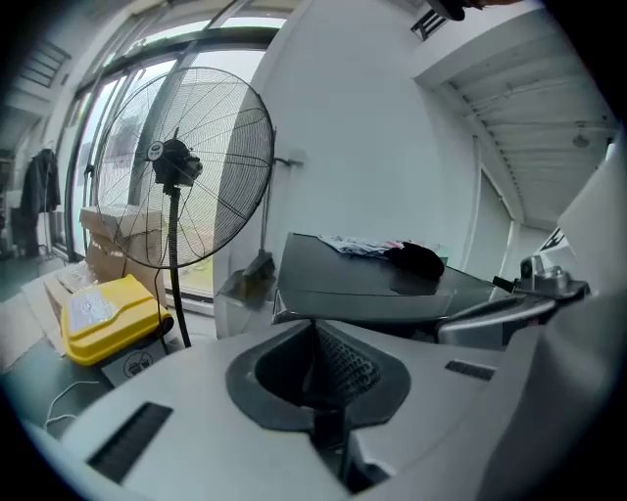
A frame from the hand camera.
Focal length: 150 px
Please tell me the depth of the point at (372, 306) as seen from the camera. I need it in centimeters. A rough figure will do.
approx. 13 centimeters
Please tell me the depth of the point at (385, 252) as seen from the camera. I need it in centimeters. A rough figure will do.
approx. 35 centimeters
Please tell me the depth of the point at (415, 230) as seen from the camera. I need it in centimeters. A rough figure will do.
approx. 103 centimeters
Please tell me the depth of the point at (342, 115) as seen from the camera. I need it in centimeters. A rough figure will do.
approx. 73 centimeters
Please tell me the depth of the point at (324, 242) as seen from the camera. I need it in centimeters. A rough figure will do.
approx. 45 centimeters
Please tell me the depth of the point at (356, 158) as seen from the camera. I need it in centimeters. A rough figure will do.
approx. 81 centimeters
